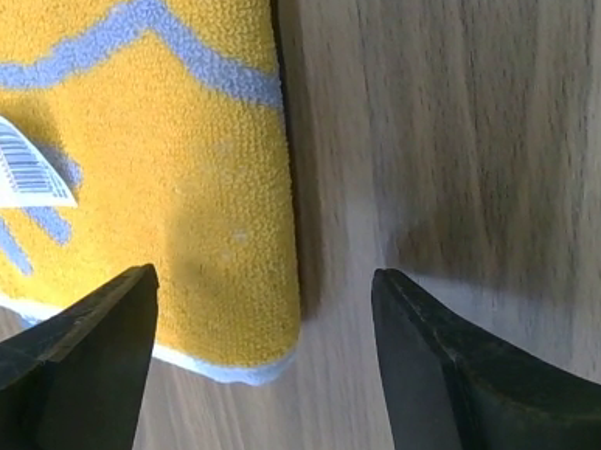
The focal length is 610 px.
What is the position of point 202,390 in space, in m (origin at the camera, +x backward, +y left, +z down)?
(-0.210, 0.034, 0.057)

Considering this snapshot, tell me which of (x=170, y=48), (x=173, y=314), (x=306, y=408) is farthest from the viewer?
(x=306, y=408)

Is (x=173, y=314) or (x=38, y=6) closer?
(x=38, y=6)

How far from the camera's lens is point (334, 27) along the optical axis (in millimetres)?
138

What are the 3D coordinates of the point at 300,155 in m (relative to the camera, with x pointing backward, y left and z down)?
(-0.156, 0.000, -0.018)

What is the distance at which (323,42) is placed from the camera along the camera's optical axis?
14.1cm

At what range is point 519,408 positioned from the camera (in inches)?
2.51

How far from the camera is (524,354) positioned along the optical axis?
9.1 centimetres

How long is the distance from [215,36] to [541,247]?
0.286 feet

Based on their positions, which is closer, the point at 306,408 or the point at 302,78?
the point at 302,78

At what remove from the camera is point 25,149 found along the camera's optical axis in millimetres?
165

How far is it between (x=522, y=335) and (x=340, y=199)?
0.056 metres

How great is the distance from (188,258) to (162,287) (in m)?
0.015

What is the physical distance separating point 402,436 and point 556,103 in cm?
7.4

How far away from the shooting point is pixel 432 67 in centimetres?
13.3

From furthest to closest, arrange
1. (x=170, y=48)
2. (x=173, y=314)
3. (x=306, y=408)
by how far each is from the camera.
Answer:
1. (x=306, y=408)
2. (x=173, y=314)
3. (x=170, y=48)

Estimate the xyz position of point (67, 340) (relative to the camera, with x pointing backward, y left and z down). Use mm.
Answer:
(-96, 37, 18)

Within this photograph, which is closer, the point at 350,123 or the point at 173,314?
the point at 350,123

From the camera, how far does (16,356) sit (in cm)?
8.9

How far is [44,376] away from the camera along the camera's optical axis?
8.3 centimetres

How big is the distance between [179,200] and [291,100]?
38 mm

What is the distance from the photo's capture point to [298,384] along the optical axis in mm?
190

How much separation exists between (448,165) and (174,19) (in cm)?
6.9
